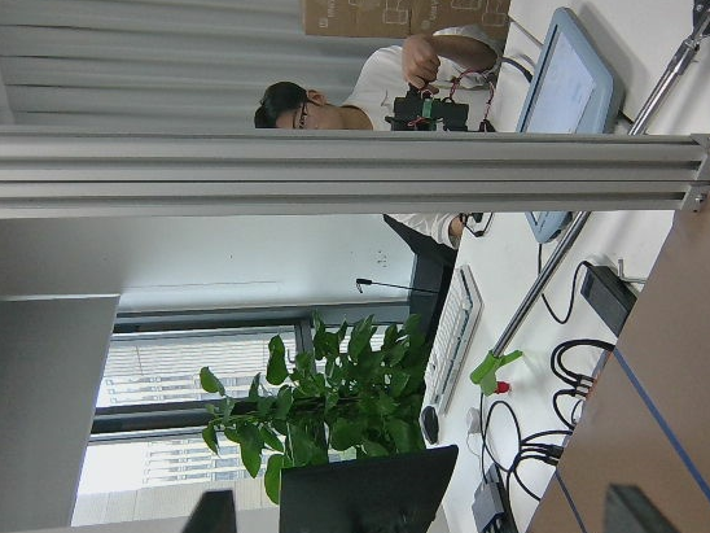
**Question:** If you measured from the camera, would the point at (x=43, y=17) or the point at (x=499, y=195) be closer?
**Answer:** The point at (x=499, y=195).

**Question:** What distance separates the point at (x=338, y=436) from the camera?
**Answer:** 3022 mm.

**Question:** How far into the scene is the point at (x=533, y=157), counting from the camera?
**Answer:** 481 mm.

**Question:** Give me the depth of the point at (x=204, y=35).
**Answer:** 3200 mm.

